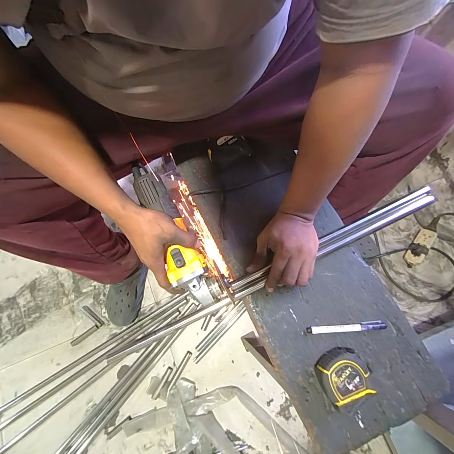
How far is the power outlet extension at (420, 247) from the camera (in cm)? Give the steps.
Edge pixels: (431, 229), (408, 267)
Real span across the view: about 15.3 cm
Apparent span = sqrt((431 - 408)^2 + (267 - 229)^2) = 44 px
Focal length: about 230 px
Distance from the camera = focal length * real span / apparent span = 230 * 15.3 / 44 = 80.0 cm
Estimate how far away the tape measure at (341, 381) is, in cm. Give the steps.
Edge pixels: (333, 348), (353, 402)
Real span across the view: about 9.3 cm
Apparent span = sqrt((353 - 333)^2 + (402 - 348)^2) = 58 px
Distance from the camera = focal length * real span / apparent span = 230 * 9.3 / 58 = 36.9 cm
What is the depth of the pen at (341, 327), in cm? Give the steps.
Edge pixels: (306, 331), (386, 324)
Real span across the view: about 14.1 cm
Apparent span = sqrt((386 - 306)^2 + (331 - 324)^2) = 80 px
Distance from the camera = focal length * real span / apparent span = 230 * 14.1 / 80 = 40.5 cm
